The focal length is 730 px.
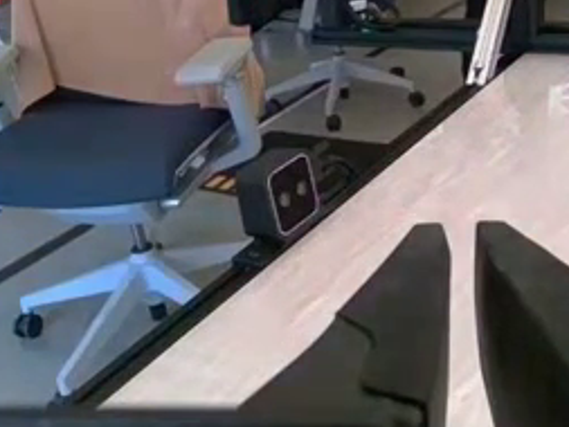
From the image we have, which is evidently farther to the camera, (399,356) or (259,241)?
(259,241)

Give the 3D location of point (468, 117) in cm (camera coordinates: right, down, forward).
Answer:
(15.4, -8.0, 59.3)

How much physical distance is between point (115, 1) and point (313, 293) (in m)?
0.805

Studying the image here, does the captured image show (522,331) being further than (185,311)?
No

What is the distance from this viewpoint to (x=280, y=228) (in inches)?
18.27

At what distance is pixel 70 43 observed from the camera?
3.808 ft

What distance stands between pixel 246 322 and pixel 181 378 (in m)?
0.047

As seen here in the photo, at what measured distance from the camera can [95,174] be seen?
1.008 metres

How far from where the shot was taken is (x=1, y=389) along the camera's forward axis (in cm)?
137.3

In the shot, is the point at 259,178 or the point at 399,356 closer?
the point at 399,356

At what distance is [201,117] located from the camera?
3.590ft

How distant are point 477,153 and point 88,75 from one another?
0.809 meters

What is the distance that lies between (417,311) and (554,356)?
0.014m

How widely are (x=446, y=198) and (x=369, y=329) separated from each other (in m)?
0.418

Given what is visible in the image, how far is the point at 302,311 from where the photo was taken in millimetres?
398

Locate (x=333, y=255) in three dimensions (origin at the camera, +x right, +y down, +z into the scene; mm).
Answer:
(31, 24, 440)

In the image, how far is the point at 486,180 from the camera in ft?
1.614

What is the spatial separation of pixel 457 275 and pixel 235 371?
0.131 metres

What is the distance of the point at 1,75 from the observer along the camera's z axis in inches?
44.47

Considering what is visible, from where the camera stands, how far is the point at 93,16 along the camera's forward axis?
43.97 inches

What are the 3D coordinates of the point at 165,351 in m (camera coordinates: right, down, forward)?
(-0.059, 0.070, 0.395)
